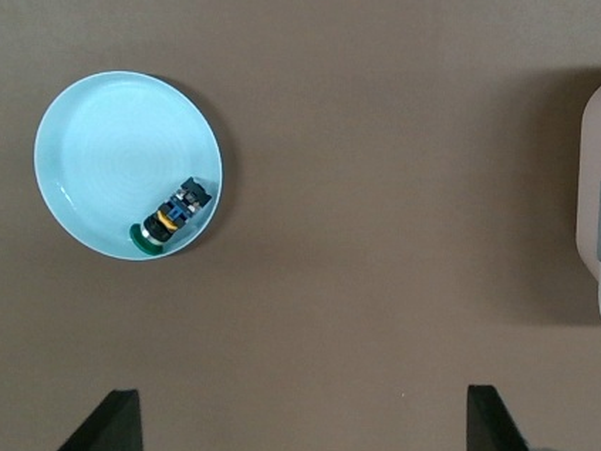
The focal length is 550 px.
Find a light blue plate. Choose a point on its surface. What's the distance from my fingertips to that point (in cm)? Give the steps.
Where the fingertips would meet: pixel (308, 396), depth ~ 16.4 cm
Light blue plate: pixel (121, 138), depth ~ 54.0 cm
Forward = object depth - fingertip depth = 54.0 - 16.4 = 37.6 cm
Right of the fingertips ~ -20.7 cm
Down from the fingertips ~ -11.1 cm
Straight-line distance = sqrt(forward**2 + right**2 + down**2) = sqrt(37.6**2 + (-20.7)**2 + (-11.1)**2) = 44.3 cm
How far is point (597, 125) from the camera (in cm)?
43.6
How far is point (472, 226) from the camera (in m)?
0.54
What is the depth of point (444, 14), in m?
0.50
